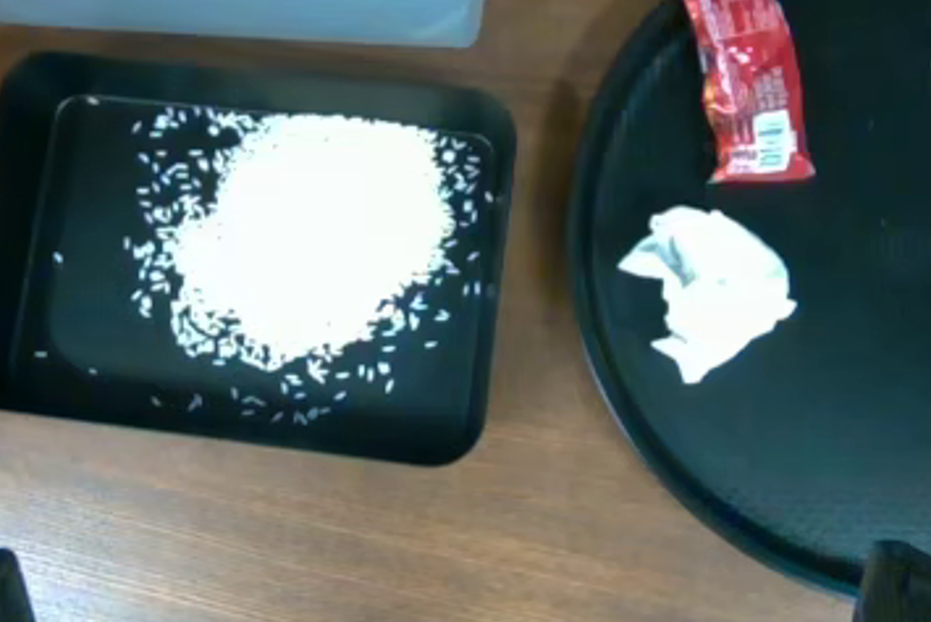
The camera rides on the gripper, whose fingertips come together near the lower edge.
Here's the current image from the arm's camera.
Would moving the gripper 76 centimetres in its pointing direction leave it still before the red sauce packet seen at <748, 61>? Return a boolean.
False
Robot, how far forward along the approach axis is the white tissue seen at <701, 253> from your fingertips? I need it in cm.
31.6 centimetres.
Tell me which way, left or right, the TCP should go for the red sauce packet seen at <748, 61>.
Right.
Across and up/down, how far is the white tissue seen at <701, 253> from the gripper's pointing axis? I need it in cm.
Right 12.3 centimetres; down 9.7 centimetres.
